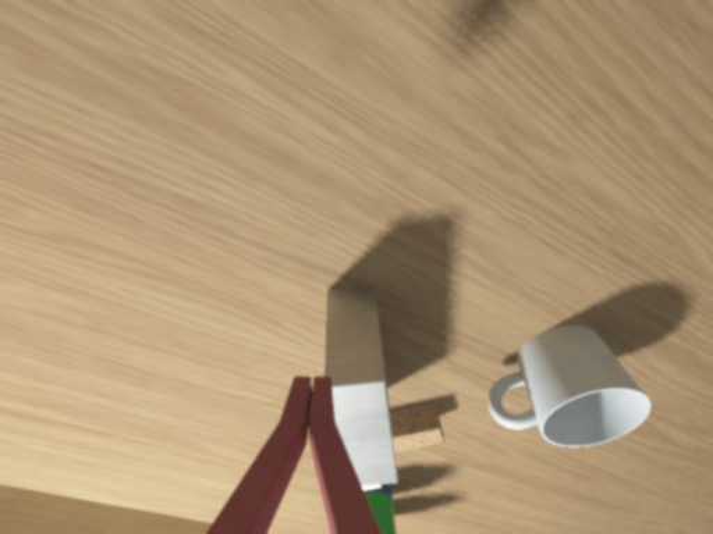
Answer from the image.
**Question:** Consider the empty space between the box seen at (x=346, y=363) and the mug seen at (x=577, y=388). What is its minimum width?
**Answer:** 0.07 metres.

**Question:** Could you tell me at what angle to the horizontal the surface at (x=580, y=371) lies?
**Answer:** 87°.

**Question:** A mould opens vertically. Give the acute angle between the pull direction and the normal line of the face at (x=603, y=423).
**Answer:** 87°.

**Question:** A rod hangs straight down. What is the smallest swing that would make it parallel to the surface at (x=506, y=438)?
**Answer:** 90°.

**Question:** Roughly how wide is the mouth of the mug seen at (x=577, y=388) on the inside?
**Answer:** 0.07 metres.

